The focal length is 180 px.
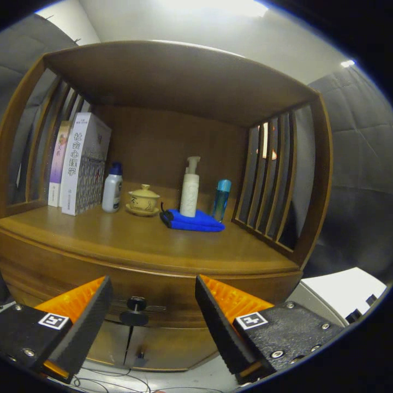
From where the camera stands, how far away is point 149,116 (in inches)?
19.88

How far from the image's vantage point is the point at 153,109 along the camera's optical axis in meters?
0.504

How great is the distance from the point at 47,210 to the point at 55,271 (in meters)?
0.195

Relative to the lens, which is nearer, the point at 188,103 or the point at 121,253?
the point at 121,253

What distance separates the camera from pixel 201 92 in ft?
1.190

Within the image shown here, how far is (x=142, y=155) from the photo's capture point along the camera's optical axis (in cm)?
51.9

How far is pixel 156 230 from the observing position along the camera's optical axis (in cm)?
35.1

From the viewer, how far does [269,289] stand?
25.1 centimetres

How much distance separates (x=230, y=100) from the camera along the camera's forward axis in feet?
1.273

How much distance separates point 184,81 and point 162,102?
0.159 m

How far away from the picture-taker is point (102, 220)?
333mm

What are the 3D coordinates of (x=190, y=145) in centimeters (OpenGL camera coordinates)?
(-1.4, 18.5, -54.7)

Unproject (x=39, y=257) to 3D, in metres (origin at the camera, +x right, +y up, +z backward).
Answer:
(-0.217, -0.102, -0.165)

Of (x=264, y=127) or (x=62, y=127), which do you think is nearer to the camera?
(x=62, y=127)

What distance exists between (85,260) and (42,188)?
0.259 meters

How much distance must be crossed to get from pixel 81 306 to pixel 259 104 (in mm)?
510
